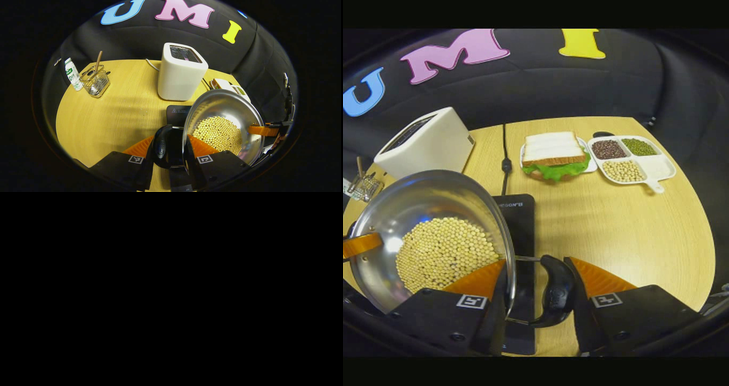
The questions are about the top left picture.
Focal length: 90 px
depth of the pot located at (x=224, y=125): 20.2 cm
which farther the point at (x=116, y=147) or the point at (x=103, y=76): the point at (x=103, y=76)
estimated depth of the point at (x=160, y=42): 47.2 cm
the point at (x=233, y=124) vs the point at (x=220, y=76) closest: the point at (x=233, y=124)
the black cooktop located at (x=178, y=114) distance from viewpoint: 22.1 cm
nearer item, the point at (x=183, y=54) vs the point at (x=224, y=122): the point at (x=224, y=122)
